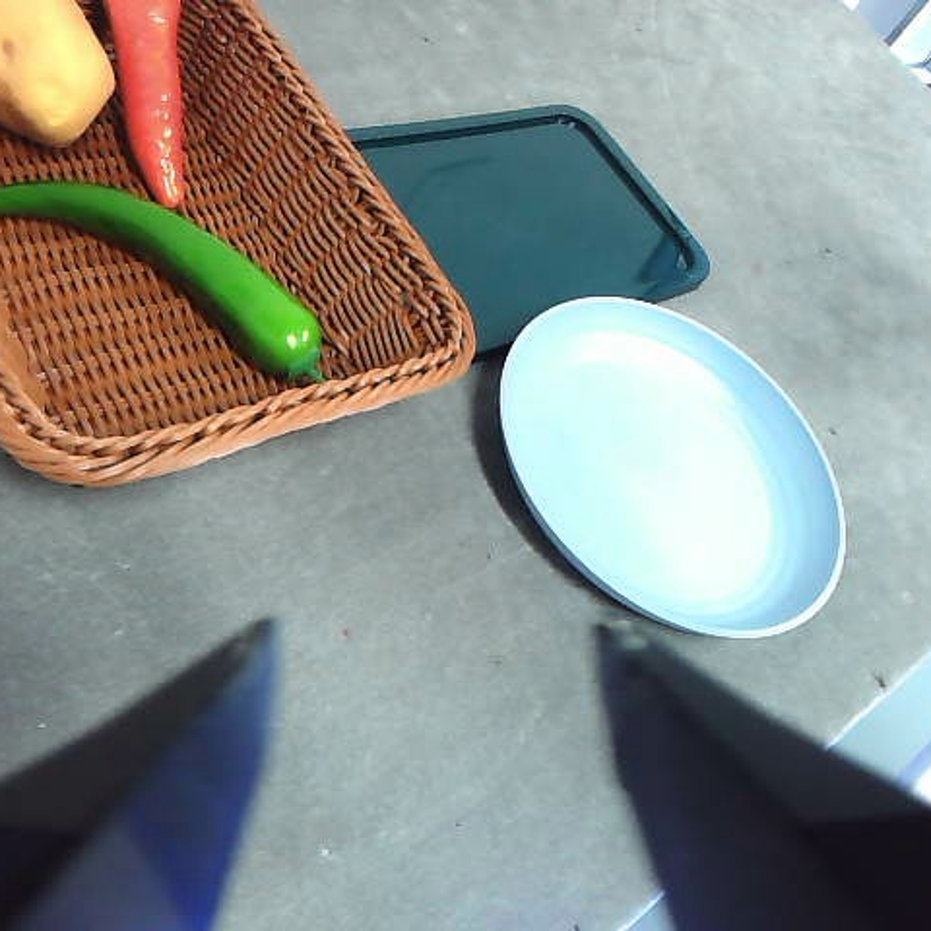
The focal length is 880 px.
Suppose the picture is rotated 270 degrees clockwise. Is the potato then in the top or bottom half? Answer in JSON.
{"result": "bottom"}
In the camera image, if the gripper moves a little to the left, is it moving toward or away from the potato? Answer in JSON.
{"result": "toward"}
